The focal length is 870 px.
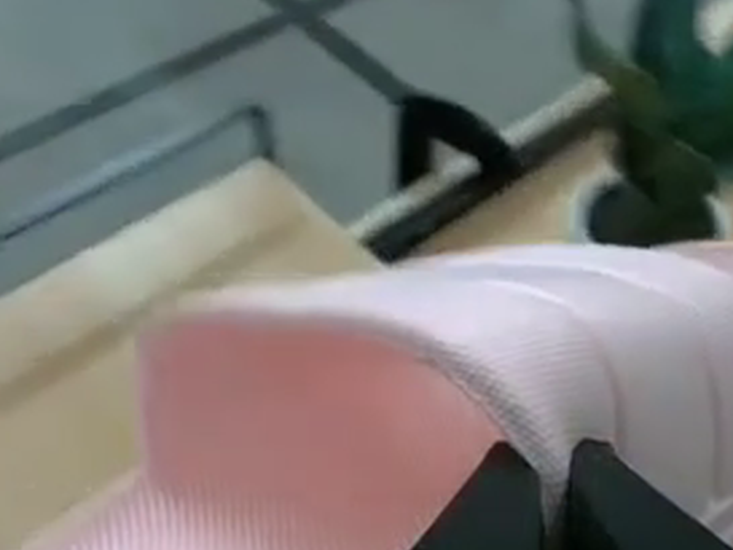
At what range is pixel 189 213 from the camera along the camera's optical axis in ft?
1.364

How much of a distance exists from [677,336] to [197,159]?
192.0 centimetres

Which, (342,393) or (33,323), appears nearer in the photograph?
(342,393)

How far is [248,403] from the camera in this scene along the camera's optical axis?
15.1cm

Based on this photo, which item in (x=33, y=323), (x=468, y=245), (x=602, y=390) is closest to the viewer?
(x=602, y=390)

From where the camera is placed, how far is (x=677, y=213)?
1.432ft

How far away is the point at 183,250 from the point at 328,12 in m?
2.058

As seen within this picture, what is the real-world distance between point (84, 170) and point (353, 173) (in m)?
0.572

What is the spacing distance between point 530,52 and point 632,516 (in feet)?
7.354

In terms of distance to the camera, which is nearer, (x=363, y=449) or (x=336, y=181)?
(x=363, y=449)

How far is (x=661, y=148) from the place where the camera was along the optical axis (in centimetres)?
41.6

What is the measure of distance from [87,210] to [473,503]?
191.1cm

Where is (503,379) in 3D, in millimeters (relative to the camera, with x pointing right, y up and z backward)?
(17, -13, -103)

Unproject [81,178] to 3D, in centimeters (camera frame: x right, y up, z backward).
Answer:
(-59.4, 20.0, -195.7)

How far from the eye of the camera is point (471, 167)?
61.9cm

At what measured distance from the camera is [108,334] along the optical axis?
1.219 feet

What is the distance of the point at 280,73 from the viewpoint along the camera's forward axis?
217.8 centimetres

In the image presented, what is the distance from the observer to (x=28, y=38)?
7.514ft

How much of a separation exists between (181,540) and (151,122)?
201.0 cm

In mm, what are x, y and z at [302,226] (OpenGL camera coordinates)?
(-28, 21, -409)

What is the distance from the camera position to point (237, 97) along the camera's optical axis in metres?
2.127

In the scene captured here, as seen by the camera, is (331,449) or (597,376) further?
(331,449)

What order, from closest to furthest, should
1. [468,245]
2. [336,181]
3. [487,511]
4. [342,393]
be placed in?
[487,511], [342,393], [468,245], [336,181]
